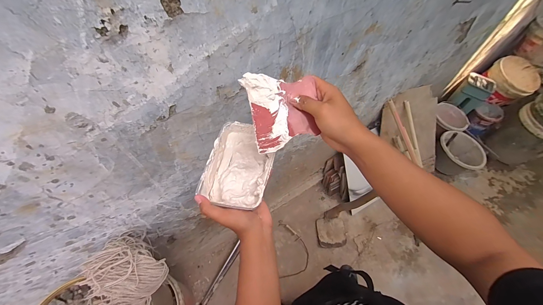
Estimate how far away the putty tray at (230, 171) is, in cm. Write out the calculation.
Edges: (251, 124), (224, 207)
True size: about 16.4 cm
Apparent size = sqrt((251 - 224)^2 + (207 - 124)^2) = 87 px
Focal length: about 240 px
Distance from the camera = focal length * true size / apparent size = 240 * 16.4 / 87 = 45.2 cm
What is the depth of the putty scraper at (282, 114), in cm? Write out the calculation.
Edges: (238, 82), (315, 82)
True size: about 12.2 cm
Apparent size = 315 - 238 = 77 px
Distance from the camera = focal length * true size / apparent size = 240 * 12.2 / 77 = 38.0 cm
